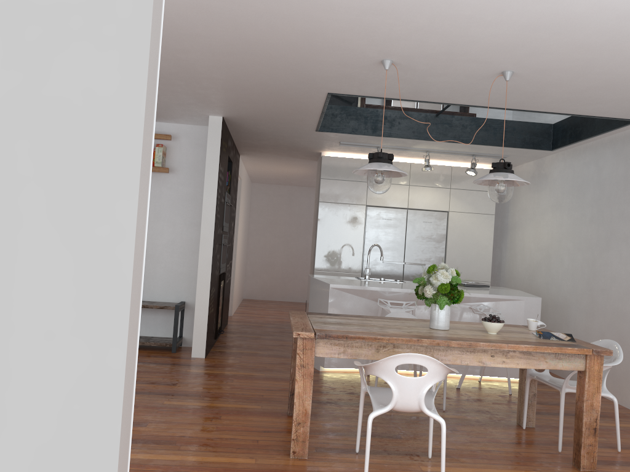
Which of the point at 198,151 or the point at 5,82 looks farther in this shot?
the point at 198,151

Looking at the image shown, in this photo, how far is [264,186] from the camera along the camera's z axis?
11.8m

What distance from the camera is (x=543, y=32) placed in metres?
3.05

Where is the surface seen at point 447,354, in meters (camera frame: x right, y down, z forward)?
(0.78, 0.70, 3.22)

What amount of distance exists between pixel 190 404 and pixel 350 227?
12.4ft

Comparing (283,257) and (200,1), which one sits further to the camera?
(283,257)

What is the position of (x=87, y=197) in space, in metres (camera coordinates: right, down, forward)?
(-0.51, -0.09, 1.23)

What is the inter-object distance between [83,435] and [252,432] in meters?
2.44

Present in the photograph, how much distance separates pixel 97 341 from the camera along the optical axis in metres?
1.23

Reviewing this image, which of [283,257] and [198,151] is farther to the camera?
[283,257]

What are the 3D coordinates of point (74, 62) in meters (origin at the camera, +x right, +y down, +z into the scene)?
(-0.54, -0.39, 1.23)

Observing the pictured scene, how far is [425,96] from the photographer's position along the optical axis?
443 cm

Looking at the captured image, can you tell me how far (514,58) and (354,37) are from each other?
1.05m

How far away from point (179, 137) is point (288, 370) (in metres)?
2.87

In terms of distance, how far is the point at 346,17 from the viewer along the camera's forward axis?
3.03m

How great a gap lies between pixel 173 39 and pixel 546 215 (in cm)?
482

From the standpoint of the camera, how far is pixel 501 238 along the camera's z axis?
7.75m

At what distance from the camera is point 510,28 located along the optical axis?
9.91 feet

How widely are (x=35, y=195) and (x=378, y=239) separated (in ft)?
20.5

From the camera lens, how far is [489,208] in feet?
24.3

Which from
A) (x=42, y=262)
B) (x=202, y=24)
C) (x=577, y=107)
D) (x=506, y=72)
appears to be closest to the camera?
(x=42, y=262)

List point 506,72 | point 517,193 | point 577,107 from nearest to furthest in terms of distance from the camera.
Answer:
point 506,72 → point 577,107 → point 517,193

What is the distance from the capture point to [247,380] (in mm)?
4824
